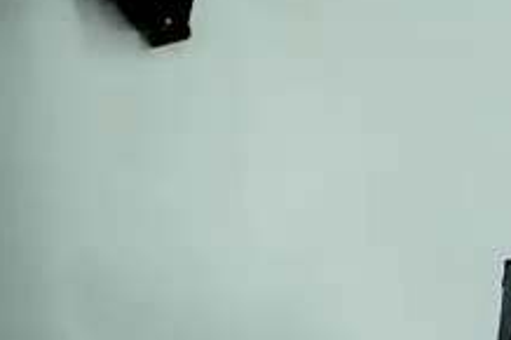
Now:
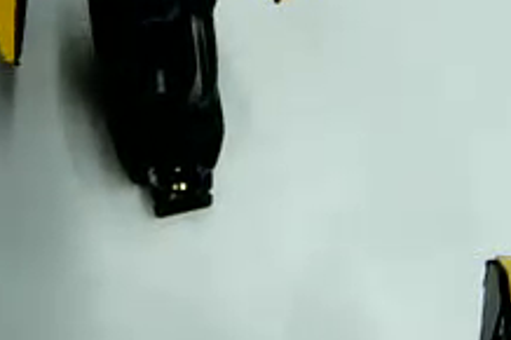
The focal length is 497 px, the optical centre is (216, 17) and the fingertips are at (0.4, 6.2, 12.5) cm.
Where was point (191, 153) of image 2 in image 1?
out of view
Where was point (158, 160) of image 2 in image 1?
[149, 6]
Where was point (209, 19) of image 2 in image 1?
out of view
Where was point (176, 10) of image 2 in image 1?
out of view
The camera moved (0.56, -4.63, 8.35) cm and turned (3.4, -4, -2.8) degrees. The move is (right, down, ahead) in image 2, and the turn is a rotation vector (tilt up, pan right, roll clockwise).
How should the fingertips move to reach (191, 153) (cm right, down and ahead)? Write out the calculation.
In image 1: out of view, so can't triangulate
Estimated depth ≈ 18.6 cm
Right of the camera = (x - centre x) * depth / focal length = (191 - 216) * 18.6 / 497 = -0.9 cm
Down from the camera = (y - centre y) * depth / focal length = (153 - 17) * 18.6 / 497 = 5.1 cm
Offset = (right, down, depth) - fingertips = (-0.9, 5.1, 18.6) - (0.4, 6.2, 12.5) = (-1.3, -1.1, 6.1) cm
Between the fingers? no
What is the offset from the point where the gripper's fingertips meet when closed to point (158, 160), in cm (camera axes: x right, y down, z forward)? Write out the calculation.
In image 1: (149, 6)
Lens distortion: small
Without the rotation = (149, 6) rotated by (-3.4, 4, 2.8) degrees = (184, 33)
Parallax in y = 33 - 160 = -127 px
Pixels from centre = 33 - 17 = 16 px
Depth = (focal length * move down - pixels from centre * move ahead) / parallax = (497 * (-4.63) - 16 * 8.35) / (-127) = (-2301.11 - 133.6) / (-127) = -2434.71 / (-127) = 19.2 cm
Right of the camera ≈ -2.3 cm
Down from the camera ≈ 5.7 cm
Offset = (right, down, depth) - fingertips = (-2.3, 5.7, 19.2) - (0.4, 6.2, 12.5) = (-2.7, -0.5, 6.7) cm
Between the fingers? no
